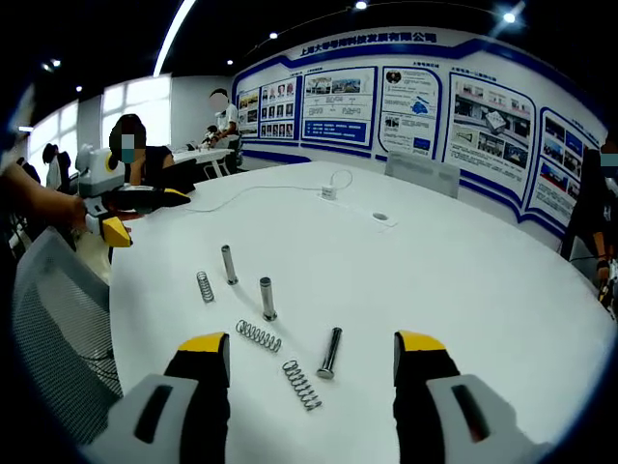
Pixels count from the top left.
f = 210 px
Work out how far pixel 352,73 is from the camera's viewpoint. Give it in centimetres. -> 184
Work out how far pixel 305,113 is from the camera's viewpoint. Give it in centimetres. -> 258
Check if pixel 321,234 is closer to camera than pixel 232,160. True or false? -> true
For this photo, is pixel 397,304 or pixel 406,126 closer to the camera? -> pixel 397,304
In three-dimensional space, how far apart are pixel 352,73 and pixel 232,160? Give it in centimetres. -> 192
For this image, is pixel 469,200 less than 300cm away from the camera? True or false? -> true
